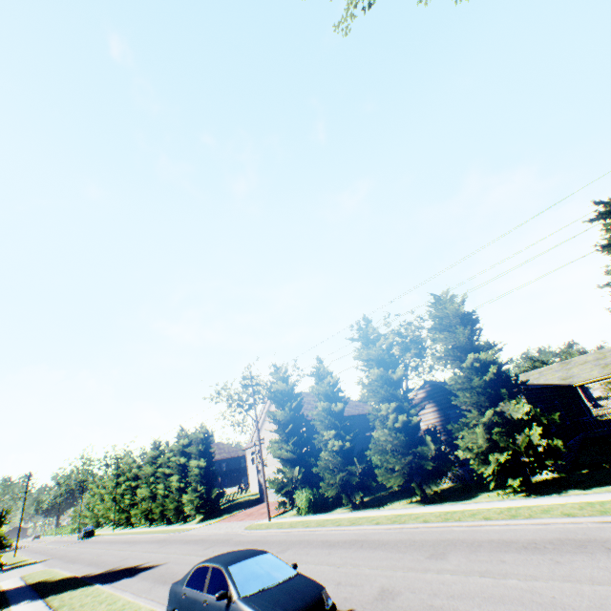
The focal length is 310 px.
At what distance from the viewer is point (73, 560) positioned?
27781 millimetres

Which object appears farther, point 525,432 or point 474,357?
point 474,357

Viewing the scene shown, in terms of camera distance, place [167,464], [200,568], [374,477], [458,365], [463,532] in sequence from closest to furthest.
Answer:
[200,568], [463,532], [458,365], [374,477], [167,464]

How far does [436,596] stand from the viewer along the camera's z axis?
7.09 meters

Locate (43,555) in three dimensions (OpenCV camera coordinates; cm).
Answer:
(-3501, 3335, 4081)

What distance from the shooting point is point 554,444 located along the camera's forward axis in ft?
47.2

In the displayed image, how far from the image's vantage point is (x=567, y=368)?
87.0 ft

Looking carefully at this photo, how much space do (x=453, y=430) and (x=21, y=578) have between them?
34.9 metres

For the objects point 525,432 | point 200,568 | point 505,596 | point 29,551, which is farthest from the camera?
point 29,551

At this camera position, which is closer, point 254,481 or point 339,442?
point 339,442

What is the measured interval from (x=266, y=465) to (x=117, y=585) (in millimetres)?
21959

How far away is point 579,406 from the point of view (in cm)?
2767

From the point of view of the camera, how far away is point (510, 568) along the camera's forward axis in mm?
7578

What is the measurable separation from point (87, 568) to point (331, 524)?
63.7ft

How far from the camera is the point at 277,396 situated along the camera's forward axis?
91.4 feet

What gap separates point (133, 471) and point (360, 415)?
4434 cm

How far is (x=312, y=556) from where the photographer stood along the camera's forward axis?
12.4 meters

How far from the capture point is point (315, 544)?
14062 mm

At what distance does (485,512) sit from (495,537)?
305cm

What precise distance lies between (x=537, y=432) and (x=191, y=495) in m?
36.5

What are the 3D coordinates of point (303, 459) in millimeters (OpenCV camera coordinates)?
(-200, 12941, 25641)

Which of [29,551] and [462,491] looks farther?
[29,551]

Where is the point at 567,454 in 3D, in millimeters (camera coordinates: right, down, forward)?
(15776, 8994, 18391)
